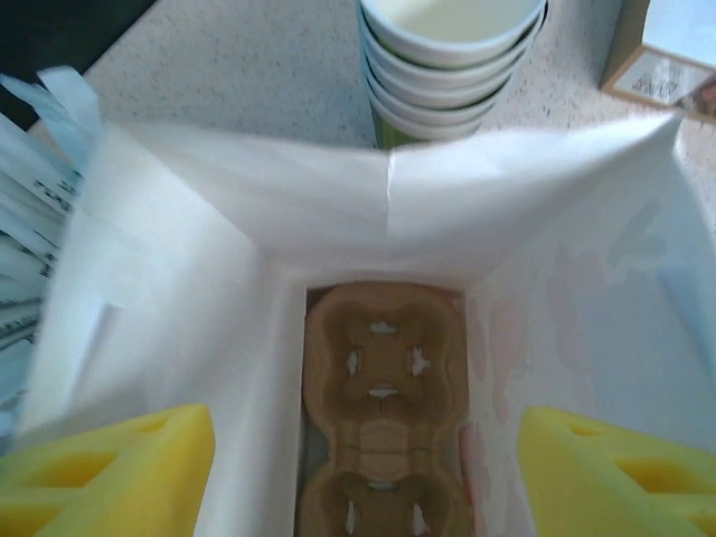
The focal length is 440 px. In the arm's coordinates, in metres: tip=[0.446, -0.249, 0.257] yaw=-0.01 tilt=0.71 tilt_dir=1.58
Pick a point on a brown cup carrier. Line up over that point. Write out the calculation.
Brown cup carrier: pixel (386, 391)
Where the gripper would land: (370, 390)
Error right in the image ~ 0.011 m
Error up in the image ~ -0.001 m
Image right, in the arm's axes = (cos(yaw), sin(yaw)) = (cos(-0.01), sin(-0.01)) = (1.000, -0.010)
Image up, in the arm's axes = (-sin(yaw), cos(yaw)) = (0.010, 1.000)
Move = error right * image right + error up * image up = 0.011 * (1.000, -0.010) + (-0.001) * (0.010, 1.000) = (0.011, -0.001) m
Goal = tip + move = (0.446, -0.249) + (0.011, -0.001) = (0.457, -0.250) m
Length of the move = sqrt(0.011**2 + (-0.001)**2) = 0.011 m
Lined up before moving (within 0.02 m)? 0.011 < 0.02, so yes
